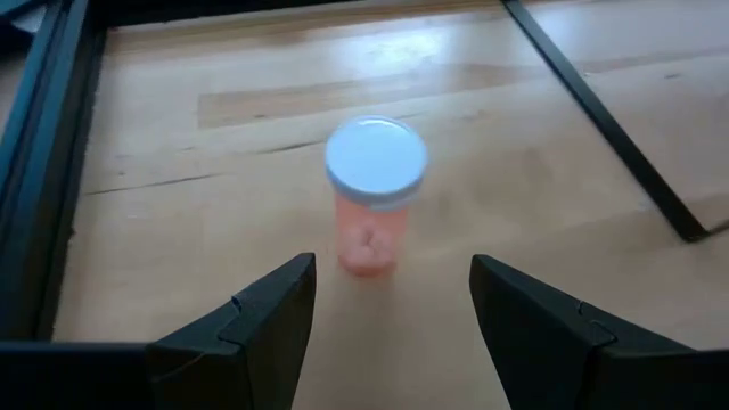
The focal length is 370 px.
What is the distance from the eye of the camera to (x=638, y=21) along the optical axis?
0.779 ft

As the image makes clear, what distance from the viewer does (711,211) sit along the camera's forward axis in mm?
161

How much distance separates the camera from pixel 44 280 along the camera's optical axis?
0.420ft

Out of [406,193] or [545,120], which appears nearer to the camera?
[406,193]

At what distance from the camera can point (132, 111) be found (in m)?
0.179

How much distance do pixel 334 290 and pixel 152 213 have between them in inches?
3.23

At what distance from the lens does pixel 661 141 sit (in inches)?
7.16

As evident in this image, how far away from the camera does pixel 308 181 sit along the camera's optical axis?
0.161m

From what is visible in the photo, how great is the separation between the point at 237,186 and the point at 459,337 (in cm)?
10.8

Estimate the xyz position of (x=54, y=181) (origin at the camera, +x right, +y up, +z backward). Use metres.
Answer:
(-0.121, 0.010, -0.141)

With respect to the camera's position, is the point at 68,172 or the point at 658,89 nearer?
the point at 68,172

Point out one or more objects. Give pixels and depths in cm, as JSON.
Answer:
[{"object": "pink bottle", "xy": [370, 205], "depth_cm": 9.3}]

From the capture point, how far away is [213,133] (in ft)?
0.568

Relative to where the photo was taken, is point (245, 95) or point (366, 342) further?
point (245, 95)

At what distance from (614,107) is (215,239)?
20.7cm

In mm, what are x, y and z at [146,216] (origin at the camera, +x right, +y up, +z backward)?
(-90, -4, -149)

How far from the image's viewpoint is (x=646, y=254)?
14.9 centimetres
